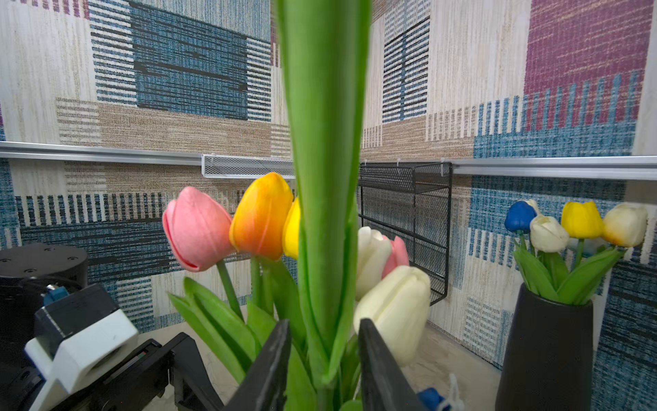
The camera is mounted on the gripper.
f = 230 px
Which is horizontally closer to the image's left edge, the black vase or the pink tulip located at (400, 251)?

The pink tulip

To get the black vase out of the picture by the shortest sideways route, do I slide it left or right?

Right

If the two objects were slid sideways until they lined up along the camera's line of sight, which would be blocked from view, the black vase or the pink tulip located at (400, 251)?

The black vase

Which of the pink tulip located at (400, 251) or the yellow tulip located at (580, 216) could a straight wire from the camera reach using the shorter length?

The pink tulip

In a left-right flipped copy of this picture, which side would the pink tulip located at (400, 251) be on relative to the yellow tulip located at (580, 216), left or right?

Right

